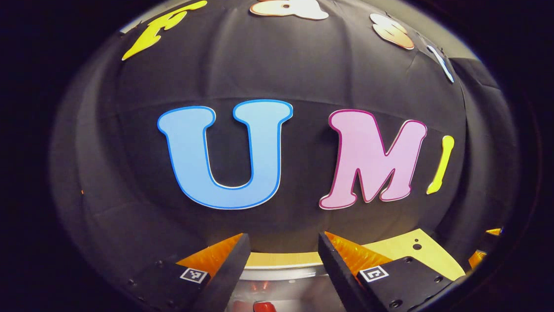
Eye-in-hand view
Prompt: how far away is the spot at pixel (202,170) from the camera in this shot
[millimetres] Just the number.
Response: 362

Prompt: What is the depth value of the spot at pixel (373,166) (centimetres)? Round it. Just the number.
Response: 38

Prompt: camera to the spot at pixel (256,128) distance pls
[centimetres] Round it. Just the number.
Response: 35

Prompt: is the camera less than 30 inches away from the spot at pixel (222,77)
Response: Yes.

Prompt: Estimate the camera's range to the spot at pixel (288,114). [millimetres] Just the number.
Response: 345

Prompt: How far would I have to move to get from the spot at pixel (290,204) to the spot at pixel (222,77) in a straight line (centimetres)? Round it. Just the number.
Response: 42

